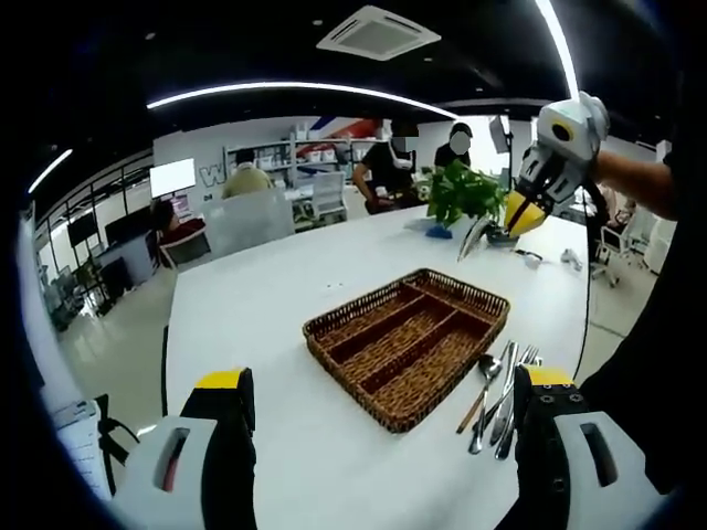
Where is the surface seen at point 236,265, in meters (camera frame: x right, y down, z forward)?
(-0.544, -0.024, 0.806)

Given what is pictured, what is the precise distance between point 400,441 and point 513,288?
0.513 meters

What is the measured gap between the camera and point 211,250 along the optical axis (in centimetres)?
88.9

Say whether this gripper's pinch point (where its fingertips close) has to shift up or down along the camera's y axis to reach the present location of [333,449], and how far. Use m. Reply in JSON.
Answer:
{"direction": "down", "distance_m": 0.184}

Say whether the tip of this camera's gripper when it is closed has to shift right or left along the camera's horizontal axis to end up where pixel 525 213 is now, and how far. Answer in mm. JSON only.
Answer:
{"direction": "right", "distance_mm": 171}

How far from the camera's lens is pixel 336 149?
402.1 centimetres

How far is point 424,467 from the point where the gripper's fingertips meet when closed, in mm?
226

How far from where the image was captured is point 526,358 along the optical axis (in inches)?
13.80

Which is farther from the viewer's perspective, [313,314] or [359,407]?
[313,314]

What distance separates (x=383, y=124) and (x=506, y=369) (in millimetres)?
6035

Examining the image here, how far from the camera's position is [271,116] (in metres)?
3.542

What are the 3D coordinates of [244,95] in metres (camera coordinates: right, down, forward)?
(-2.434, -3.287, 2.902)

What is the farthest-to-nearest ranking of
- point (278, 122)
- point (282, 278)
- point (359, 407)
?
point (278, 122) → point (282, 278) → point (359, 407)

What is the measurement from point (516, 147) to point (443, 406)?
5710mm

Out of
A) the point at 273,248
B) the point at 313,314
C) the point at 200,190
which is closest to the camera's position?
the point at 313,314

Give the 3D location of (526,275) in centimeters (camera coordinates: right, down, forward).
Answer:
(48.6, 1.2, 63.9)

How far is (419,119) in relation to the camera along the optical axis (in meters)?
5.122

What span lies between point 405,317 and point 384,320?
56 millimetres

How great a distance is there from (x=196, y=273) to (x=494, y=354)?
1.054 metres

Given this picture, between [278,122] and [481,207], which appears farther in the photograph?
[278,122]

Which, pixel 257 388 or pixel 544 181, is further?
pixel 257 388

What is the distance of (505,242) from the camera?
808 millimetres

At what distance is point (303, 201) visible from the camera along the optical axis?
2829 mm

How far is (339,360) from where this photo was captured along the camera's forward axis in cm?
37.7

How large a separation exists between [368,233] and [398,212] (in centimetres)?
47.4

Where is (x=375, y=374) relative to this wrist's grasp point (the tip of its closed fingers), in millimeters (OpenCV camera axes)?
(3, 101, 196)

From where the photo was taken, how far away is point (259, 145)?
12.143 ft
